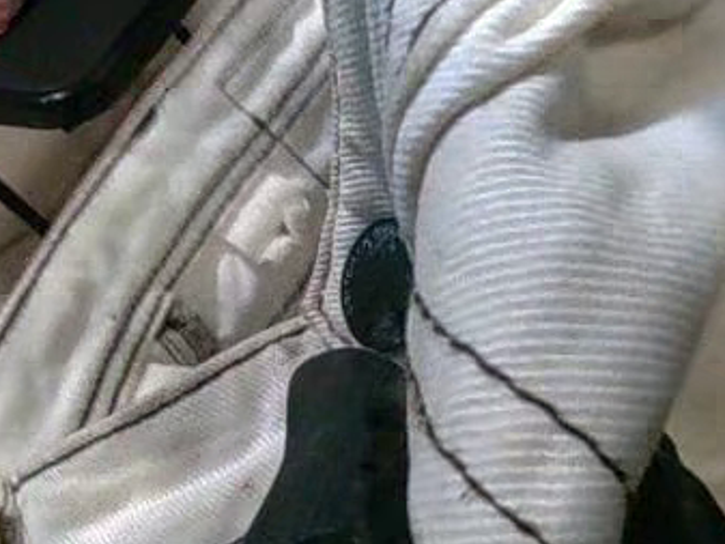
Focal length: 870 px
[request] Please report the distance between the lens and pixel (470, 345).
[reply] 0.060 m.
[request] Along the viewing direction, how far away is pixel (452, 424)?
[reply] 0.059 m.
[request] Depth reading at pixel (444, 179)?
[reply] 0.067 m.
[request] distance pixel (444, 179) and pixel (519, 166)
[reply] 0.007 m.
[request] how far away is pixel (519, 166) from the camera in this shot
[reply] 0.063 m.
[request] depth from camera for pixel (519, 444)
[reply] 0.056 m.
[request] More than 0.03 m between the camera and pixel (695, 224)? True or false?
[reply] True.
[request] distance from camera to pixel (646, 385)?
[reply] 0.059 m.
